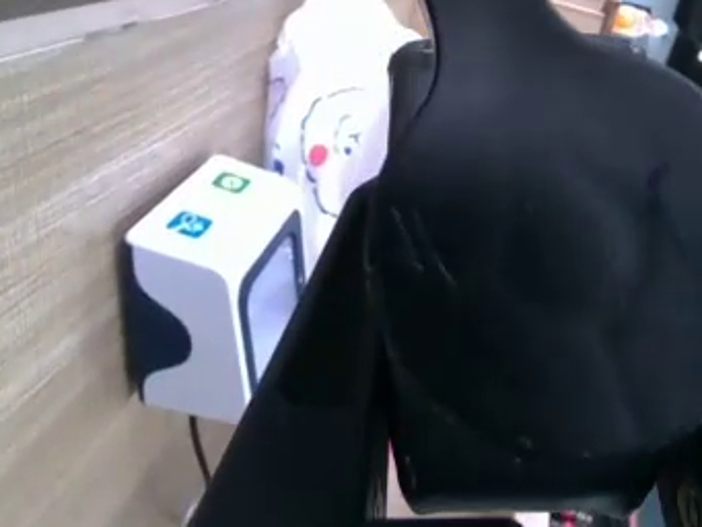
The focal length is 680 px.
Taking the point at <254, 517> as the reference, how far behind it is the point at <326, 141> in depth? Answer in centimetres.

It's 35 cm farther away.

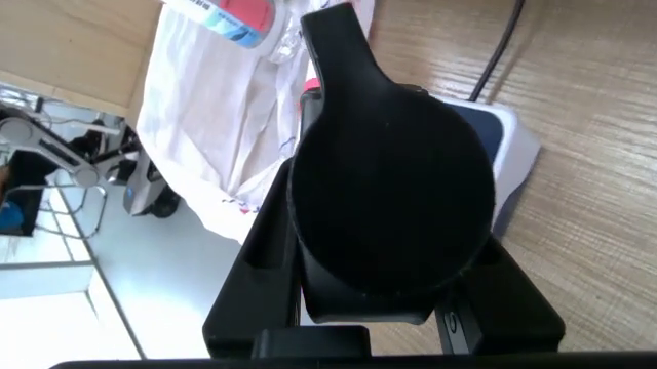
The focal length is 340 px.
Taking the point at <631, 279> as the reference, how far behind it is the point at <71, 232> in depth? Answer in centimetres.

It's 253 cm farther away.

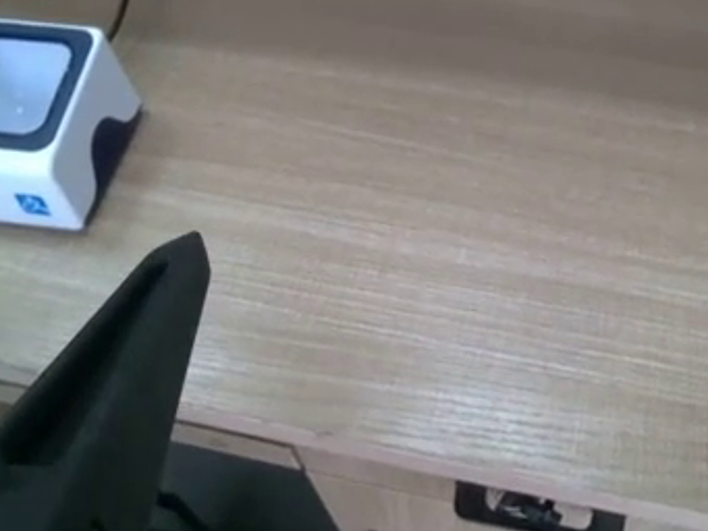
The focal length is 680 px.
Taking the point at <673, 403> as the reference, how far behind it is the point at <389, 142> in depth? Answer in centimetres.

It's 11 cm farther away.

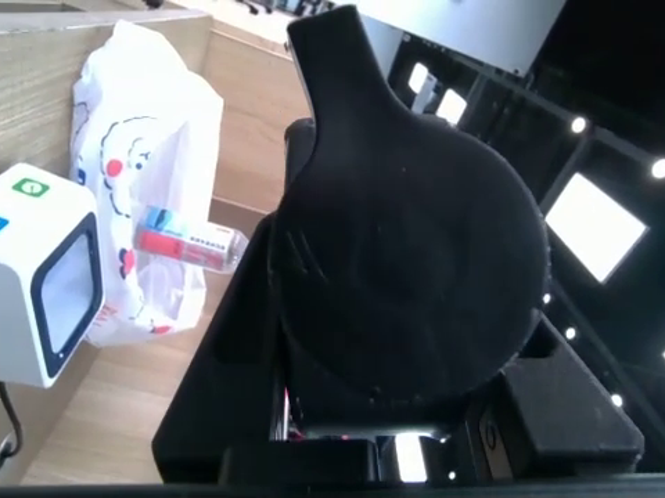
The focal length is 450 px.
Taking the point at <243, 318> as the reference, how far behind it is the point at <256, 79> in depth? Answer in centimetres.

It's 73 cm farther away.

